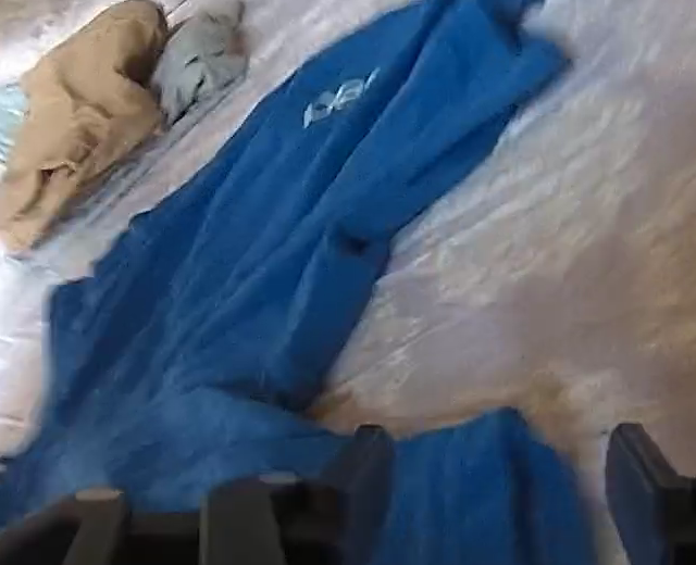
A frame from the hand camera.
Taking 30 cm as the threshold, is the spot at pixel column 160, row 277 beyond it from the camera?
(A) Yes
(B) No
(A)
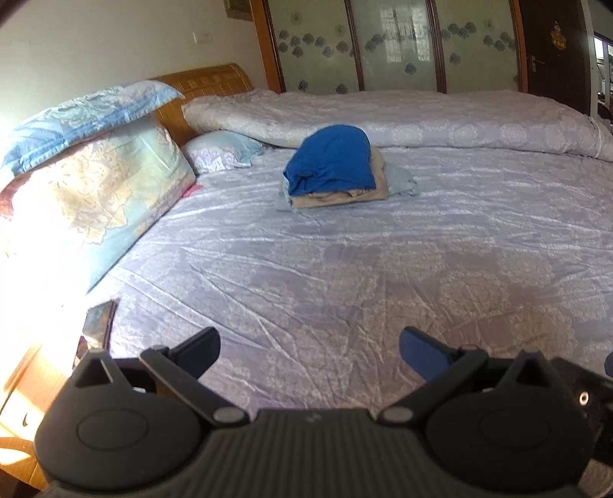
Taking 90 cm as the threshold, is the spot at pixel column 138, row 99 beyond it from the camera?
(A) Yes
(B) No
(B)
